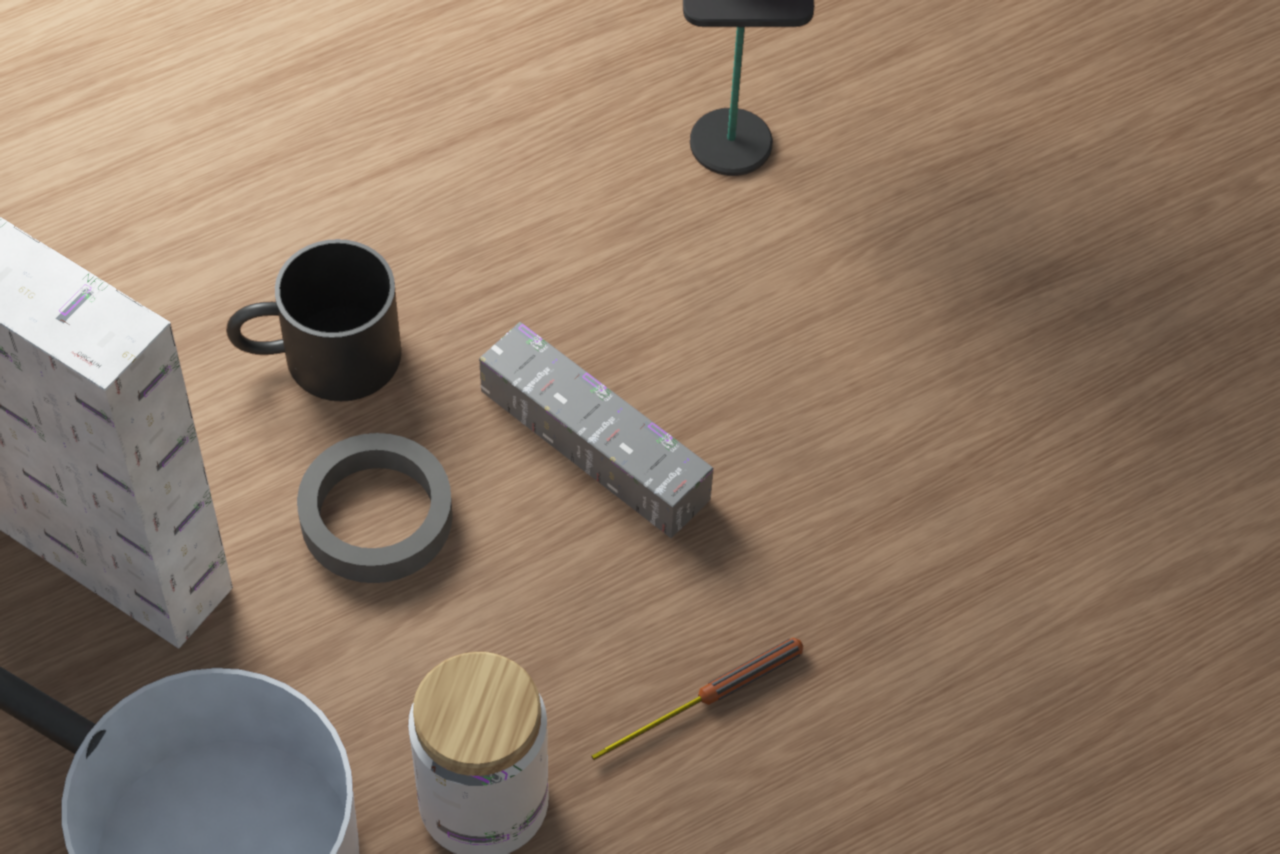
Looking through the camera, the mug near (331,304) is about 1.79 m away.
Measured from the camera, the closer of the point at (57,244) and the point at (3,361) is the point at (3,361).
The point at (258,797) sits 1.59 m from the camera.
Measured in 3D, the distance from the screwdriver near (725,685) to the mug near (331,304) is 0.40 m.
The screwdriver near (725,685) lies at roughly 1.63 m from the camera.
